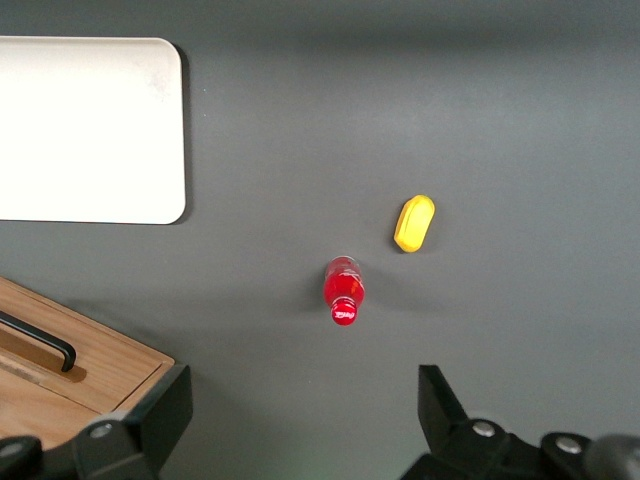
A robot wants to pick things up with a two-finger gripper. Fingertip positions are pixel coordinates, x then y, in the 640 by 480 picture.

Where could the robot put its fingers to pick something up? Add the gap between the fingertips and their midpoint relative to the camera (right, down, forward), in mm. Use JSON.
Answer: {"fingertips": [[319, 314], [368, 299]], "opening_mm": 62, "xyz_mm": [24, 82, 475]}

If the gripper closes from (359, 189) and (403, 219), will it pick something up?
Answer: No

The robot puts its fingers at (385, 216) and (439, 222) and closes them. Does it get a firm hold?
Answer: Yes

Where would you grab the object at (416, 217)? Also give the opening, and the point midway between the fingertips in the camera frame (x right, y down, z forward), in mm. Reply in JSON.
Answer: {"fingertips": [[392, 215], [430, 228]], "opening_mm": 60, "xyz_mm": [130, -28, 579]}

